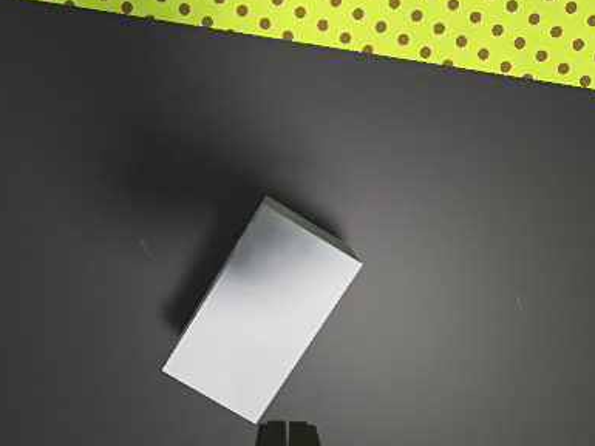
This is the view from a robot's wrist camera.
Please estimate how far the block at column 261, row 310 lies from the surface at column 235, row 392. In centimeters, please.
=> I get 4.8cm.
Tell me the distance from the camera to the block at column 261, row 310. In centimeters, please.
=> Depth: 22.9cm.
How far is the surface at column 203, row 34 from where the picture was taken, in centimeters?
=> I'd say 24.3cm.
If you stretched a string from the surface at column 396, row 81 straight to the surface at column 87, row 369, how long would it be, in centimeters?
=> Just about 26.0cm.
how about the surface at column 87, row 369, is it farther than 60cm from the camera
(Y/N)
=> N
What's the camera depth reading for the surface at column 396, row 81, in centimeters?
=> 25.3cm, roughly.
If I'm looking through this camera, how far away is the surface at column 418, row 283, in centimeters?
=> 27.5cm, roughly.
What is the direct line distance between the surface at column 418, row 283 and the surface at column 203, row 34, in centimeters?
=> It comes to 19.4cm.
